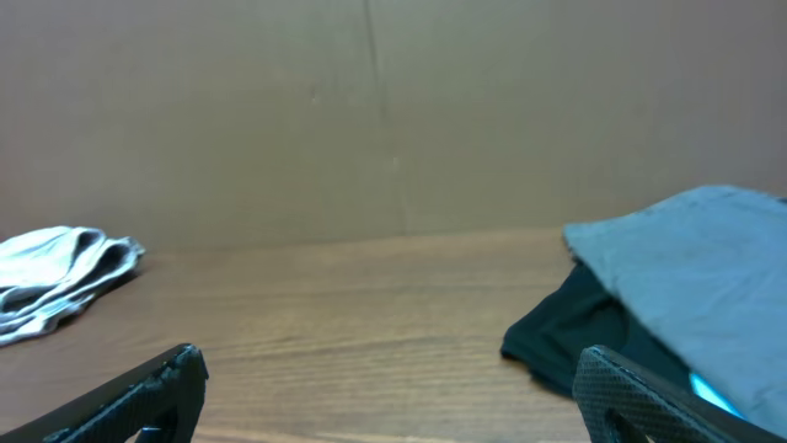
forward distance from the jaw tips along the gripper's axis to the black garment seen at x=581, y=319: 231 mm
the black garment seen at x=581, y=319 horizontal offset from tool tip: right by 178 mm
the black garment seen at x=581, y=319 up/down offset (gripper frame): down by 169 mm
